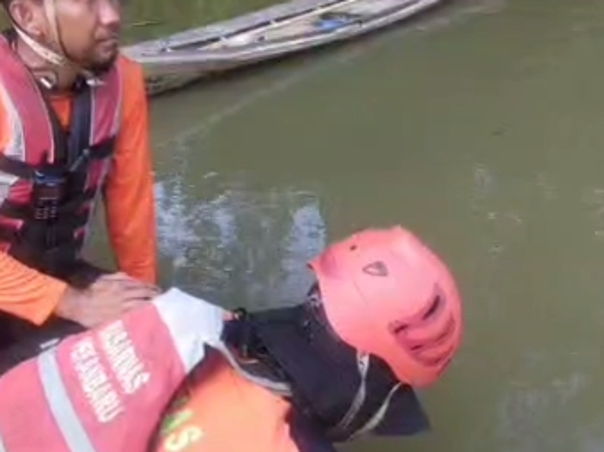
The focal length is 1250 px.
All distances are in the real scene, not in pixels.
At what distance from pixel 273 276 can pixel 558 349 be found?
1.21 meters

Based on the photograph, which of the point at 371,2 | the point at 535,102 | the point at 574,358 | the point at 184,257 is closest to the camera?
the point at 574,358

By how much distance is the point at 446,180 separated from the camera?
592 cm

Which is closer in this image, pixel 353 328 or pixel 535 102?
pixel 353 328

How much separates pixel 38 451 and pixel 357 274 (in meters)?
0.59

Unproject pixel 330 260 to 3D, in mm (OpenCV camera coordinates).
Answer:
(49, 60, 2146)

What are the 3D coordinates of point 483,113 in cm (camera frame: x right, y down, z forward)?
(100, -62, 686)

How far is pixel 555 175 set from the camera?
19.6ft

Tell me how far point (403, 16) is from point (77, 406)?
6773 mm

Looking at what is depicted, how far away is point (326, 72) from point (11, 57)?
487 cm

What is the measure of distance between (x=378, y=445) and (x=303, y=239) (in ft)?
5.44

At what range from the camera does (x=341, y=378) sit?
207 centimetres

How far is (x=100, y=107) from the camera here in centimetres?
301

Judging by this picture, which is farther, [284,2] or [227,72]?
[284,2]

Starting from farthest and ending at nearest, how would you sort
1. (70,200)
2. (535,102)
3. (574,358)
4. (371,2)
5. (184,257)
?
(371,2), (535,102), (184,257), (574,358), (70,200)

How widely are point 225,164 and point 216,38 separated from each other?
6.11ft

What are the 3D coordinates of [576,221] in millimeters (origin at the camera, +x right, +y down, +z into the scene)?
(1196, -19, 5444)

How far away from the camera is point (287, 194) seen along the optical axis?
5.85 meters

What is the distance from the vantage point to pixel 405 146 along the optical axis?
20.9 ft

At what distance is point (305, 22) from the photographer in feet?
27.4

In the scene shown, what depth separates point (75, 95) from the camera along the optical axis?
2.98 m

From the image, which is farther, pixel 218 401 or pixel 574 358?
pixel 574 358

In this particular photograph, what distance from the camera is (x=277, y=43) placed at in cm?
755
